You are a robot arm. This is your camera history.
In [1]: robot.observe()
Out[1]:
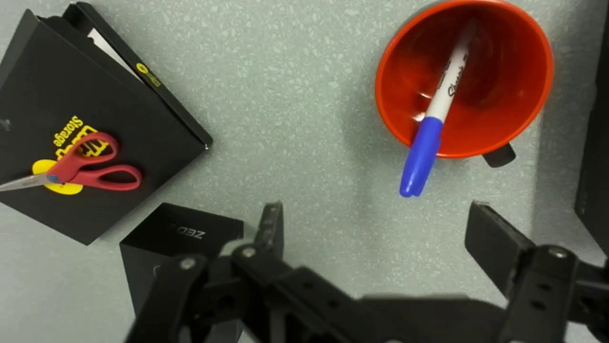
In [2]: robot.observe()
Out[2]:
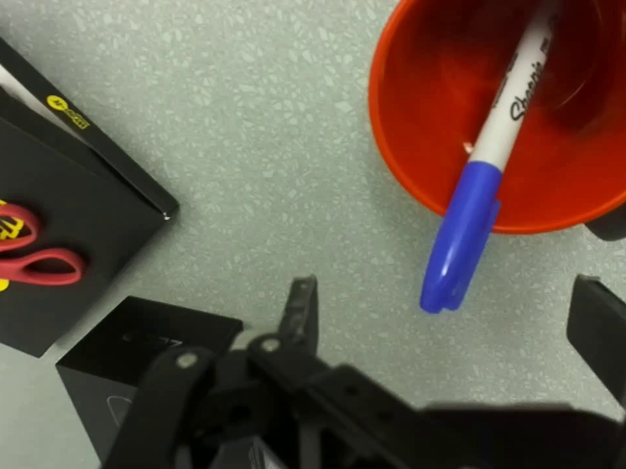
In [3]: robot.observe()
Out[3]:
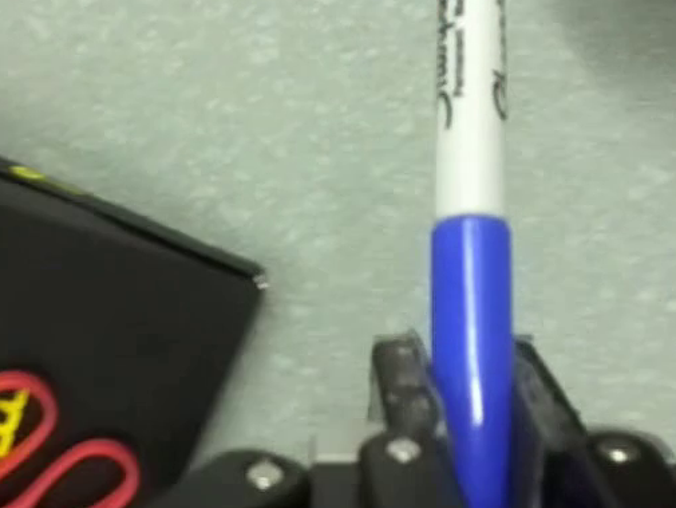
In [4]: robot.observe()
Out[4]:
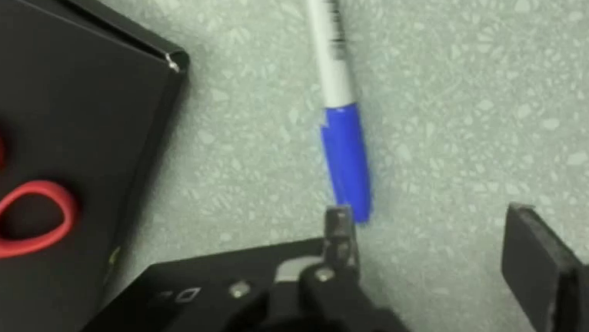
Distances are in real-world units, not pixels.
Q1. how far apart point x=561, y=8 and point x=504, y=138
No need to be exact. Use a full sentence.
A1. Measured in 3D, the distance from point x=561, y=8 to point x=504, y=138 is 5 cm.

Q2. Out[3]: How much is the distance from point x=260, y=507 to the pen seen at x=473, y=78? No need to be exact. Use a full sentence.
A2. The straight-line distance between point x=260, y=507 and the pen seen at x=473, y=78 is 9 cm.

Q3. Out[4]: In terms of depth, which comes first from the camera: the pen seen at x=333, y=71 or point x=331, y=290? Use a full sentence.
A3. Between the pen seen at x=333, y=71 and point x=331, y=290, the one that comes first in depth is point x=331, y=290.

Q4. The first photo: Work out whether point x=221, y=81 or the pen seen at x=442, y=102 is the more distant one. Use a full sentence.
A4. Looking at point x=221, y=81 and the pen seen at x=442, y=102, the one further back is point x=221, y=81.

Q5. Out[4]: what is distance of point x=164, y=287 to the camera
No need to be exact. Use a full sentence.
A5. The range from the camera to point x=164, y=287 is 26 cm.

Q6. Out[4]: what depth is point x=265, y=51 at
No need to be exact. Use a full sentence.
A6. Point x=265, y=51 is at a depth of 23 cm.

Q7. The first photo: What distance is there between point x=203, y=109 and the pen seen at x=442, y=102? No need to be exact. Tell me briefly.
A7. Straight-line distance, point x=203, y=109 to the pen seen at x=442, y=102: 22 cm.

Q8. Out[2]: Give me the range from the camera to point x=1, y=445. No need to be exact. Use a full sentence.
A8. The distance from the camera to point x=1, y=445 comes out to 69 cm.

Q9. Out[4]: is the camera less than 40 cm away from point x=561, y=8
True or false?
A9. True.

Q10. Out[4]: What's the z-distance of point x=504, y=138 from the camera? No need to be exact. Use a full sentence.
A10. Measured from the camera, point x=504, y=138 is 21 cm away.

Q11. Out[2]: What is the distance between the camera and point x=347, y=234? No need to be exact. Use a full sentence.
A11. Point x=347, y=234 is at a depth of 29 cm.

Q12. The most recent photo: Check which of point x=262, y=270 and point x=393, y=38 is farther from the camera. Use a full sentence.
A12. Comparing point x=393, y=38 and point x=262, y=270, the more distant object is point x=262, y=270.

